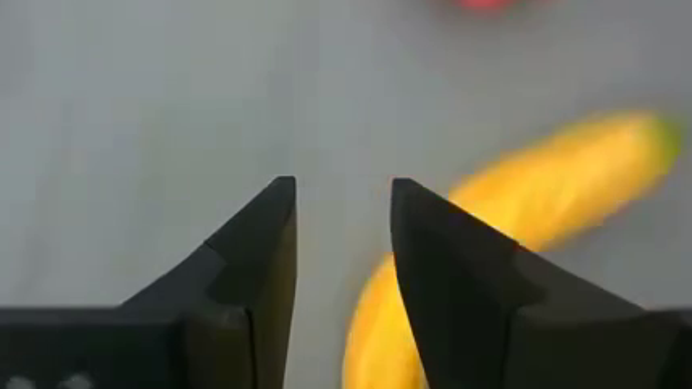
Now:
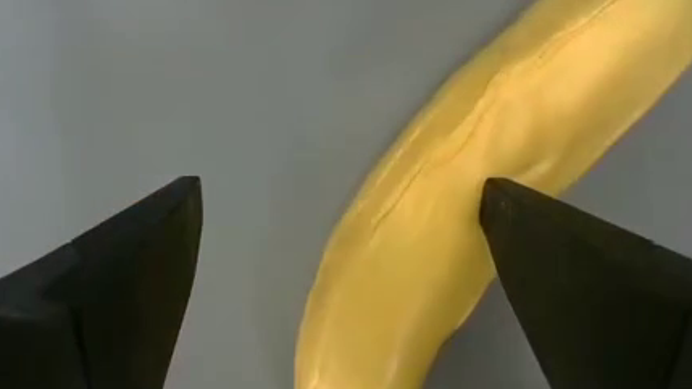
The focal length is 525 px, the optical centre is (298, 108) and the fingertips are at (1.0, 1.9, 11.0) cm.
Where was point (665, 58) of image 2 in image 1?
[624, 189]
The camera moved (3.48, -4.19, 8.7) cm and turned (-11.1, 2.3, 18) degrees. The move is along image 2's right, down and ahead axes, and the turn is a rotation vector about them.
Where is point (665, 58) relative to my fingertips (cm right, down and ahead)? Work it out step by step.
Match in image 1: (624, 189)
Lens distortion: small
Without the rotation = (624, 189) rotated by (11.1, -2.3, -18) degrees = (591, -12)
Shift in x = 591 - 665 = -74 px
Pixels from centre = 591 - 298 = 293 px
Depth = (focal length * move right - pixels from centre * move ahead) / shift = (525 * 3.48 - 293 * 8.7) / (-74) = (1827 - 2549.1) / (-74) = -722.1 / (-74) = 9.8 cm
Right of the camera = (x - centre x) * depth / focal length = (665 - 298) * 9.8 / 525 = 6.9 cm
Down from the camera = (y - centre y) * depth / focal length = (58 - 108) * 9.8 / 525 = -0.9 cm
Offset = (right, down, depth) - fingertips = (6.9, -0.9, 9.8) - (1.0, 1.9, 11.0) = (5.9, -2.8, -1.2) cm
Between the fingers? no
